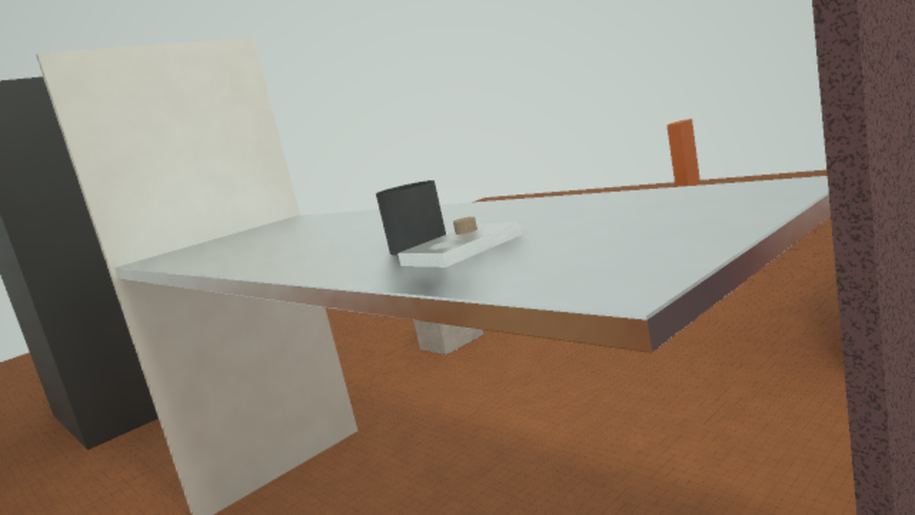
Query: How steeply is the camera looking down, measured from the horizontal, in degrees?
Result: 12 degrees.
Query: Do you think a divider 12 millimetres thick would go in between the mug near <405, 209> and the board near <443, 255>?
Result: Yes.
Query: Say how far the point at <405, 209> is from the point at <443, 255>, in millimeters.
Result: 149 millimetres.
